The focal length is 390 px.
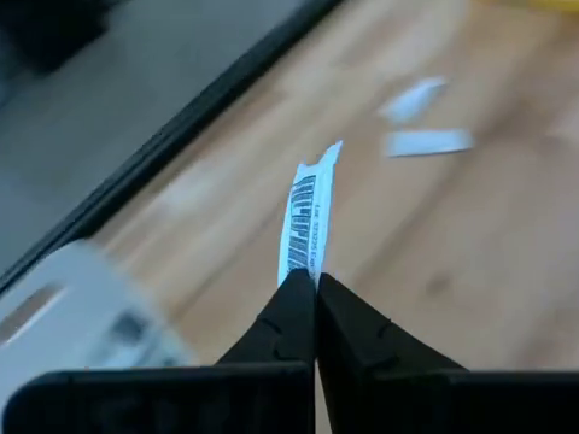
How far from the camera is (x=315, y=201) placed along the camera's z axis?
4.57 inches

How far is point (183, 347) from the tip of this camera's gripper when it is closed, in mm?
215

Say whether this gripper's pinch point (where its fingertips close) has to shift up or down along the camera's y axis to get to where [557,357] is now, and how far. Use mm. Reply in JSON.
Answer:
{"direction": "down", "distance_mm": 64}

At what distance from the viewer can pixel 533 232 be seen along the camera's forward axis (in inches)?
10.74

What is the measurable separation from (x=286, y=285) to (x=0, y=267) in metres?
1.91

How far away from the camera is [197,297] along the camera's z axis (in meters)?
0.31

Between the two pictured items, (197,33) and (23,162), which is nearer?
(23,162)

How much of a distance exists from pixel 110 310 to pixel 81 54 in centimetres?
245.3

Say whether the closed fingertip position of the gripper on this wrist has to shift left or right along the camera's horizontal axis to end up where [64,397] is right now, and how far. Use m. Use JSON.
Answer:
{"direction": "left", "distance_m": 0.028}

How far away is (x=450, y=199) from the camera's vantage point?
300mm

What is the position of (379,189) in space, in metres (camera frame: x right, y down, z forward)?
(0.073, -0.022, 0.321)

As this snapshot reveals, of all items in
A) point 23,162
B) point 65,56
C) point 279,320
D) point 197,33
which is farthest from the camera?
point 65,56

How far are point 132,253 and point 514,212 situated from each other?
0.32 metres

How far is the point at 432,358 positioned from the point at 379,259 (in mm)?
233

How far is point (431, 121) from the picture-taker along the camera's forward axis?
34.2 cm

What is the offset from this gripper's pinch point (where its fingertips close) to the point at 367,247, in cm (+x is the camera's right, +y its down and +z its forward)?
(5.1, 0.3, 18.9)

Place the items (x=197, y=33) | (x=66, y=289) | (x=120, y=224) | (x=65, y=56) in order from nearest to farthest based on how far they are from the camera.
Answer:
(x=66, y=289) < (x=120, y=224) < (x=197, y=33) < (x=65, y=56)

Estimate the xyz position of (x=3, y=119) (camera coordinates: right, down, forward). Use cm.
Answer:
(-160.6, -54.4, 213.5)

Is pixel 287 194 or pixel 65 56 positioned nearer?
pixel 287 194

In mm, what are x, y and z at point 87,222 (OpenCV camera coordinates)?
(-194, 5, 369)

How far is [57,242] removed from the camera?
36.0 cm

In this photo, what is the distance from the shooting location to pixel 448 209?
0.974ft

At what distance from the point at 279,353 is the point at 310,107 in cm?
35.0

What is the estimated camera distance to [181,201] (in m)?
0.37

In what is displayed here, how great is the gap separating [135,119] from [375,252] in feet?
5.92

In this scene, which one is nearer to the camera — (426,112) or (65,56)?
(426,112)

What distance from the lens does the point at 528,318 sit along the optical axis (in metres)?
0.25
